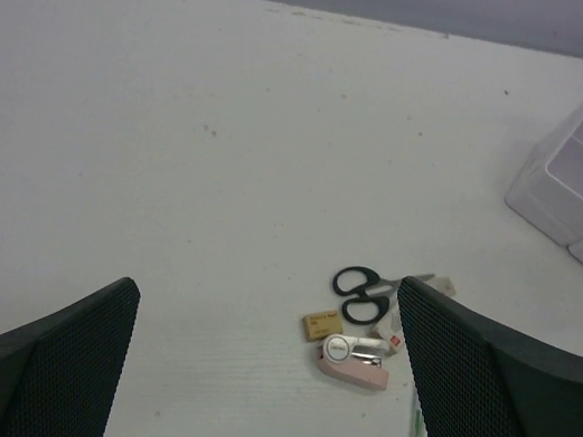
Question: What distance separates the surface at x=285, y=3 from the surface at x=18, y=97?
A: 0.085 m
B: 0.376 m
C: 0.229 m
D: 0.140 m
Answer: B: 0.376 m

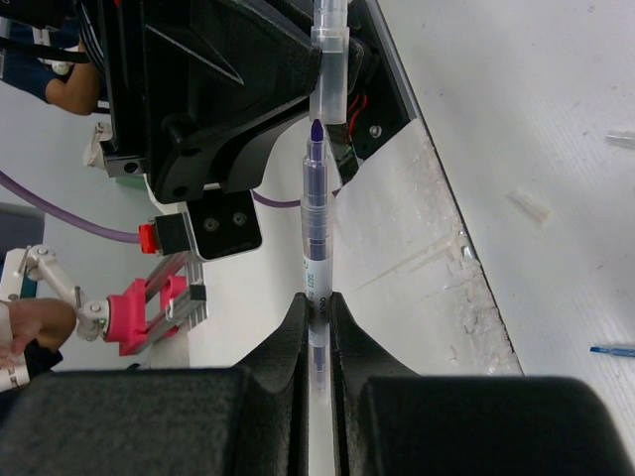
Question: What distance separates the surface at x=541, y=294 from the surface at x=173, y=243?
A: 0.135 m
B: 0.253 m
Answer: B: 0.253 m

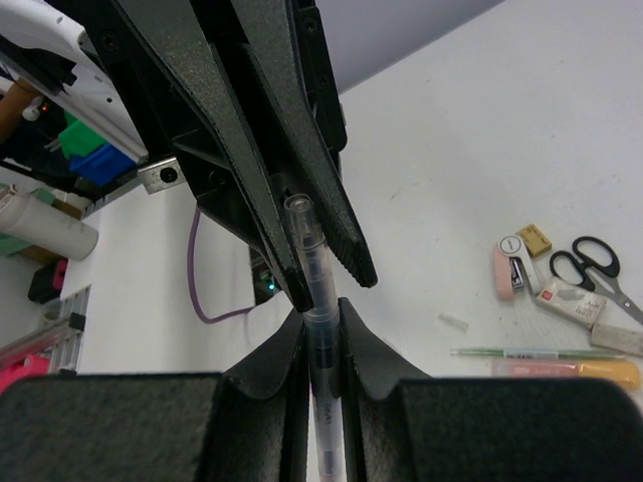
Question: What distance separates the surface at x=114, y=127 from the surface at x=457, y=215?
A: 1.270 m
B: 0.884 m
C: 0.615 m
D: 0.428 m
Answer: C: 0.615 m

